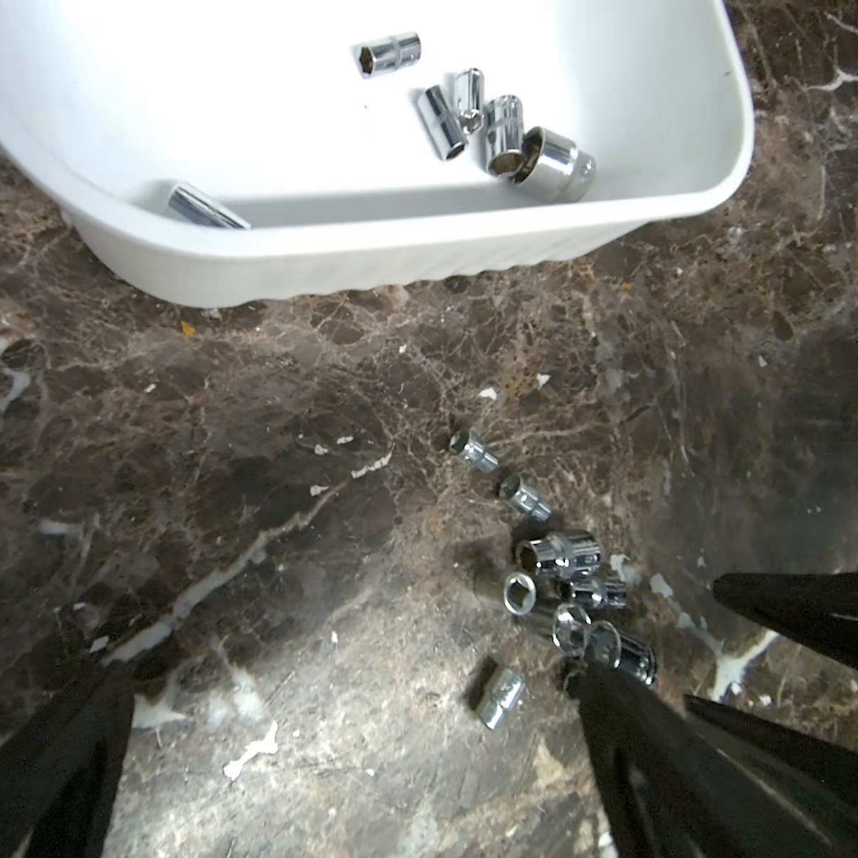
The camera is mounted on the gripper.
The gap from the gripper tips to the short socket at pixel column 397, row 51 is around 21 centimetres.
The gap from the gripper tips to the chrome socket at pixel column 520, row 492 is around 11 centimetres.
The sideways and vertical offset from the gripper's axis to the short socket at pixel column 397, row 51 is 1 centimetre right and 12 centimetres up.
